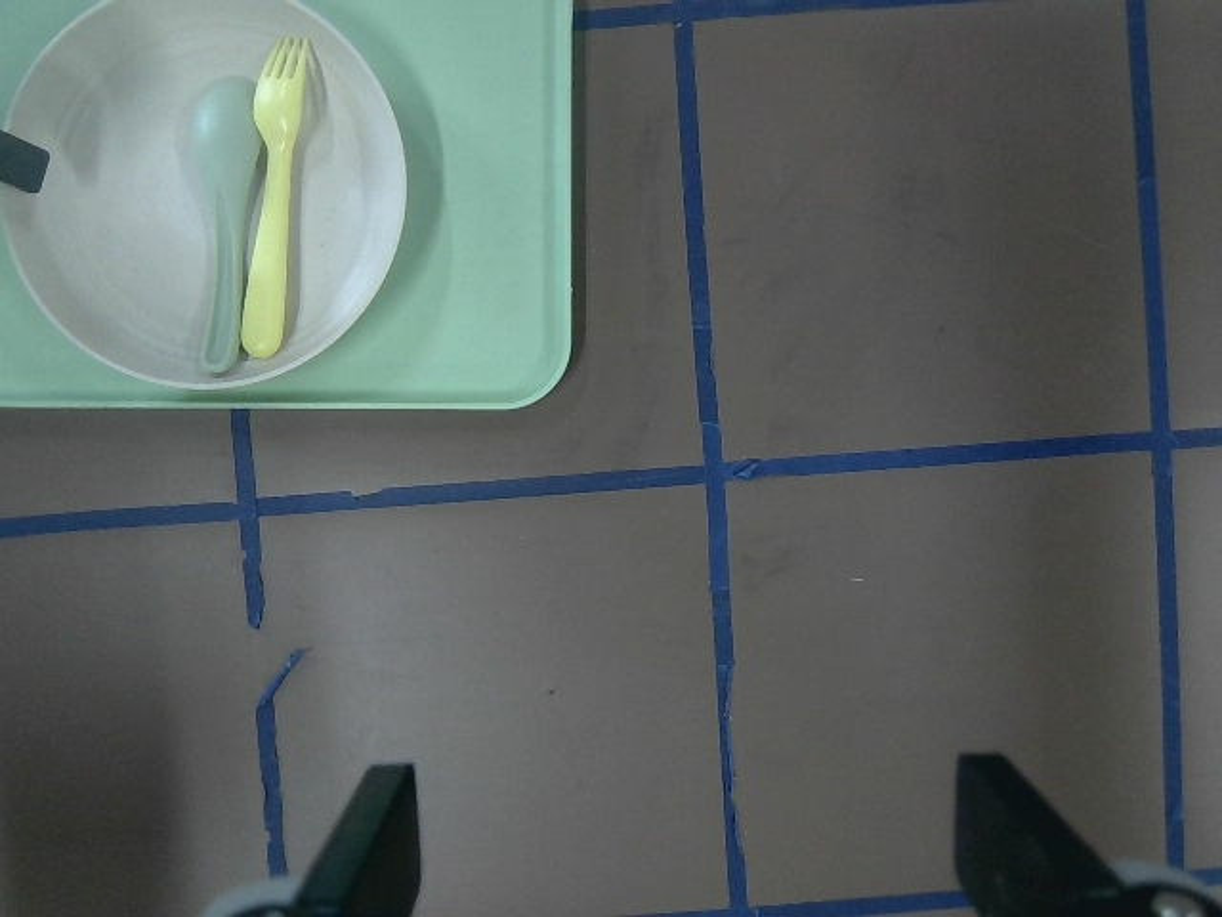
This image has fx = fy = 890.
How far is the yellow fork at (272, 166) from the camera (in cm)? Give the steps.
Real span ≈ 15.9 cm
Opposite edges: (255, 355), (285, 39)
Span in the image = √((285 − 255)² + (355 − 39)²) = 317 px
Distance from the camera = focal length × real span ÷ span in the image = 890 × 15.9 ÷ 317 = 44.6 cm
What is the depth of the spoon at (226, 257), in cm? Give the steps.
Real span ≈ 14.9 cm
Opposite edges: (226, 79), (226, 371)
Span in the image = 371 − 79 = 292 px
Distance from the camera = focal length × real span ÷ span in the image = 890 × 14.9 ÷ 292 = 45.4 cm
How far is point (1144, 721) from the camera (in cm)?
48.5
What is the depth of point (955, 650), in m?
0.480
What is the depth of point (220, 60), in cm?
45.2
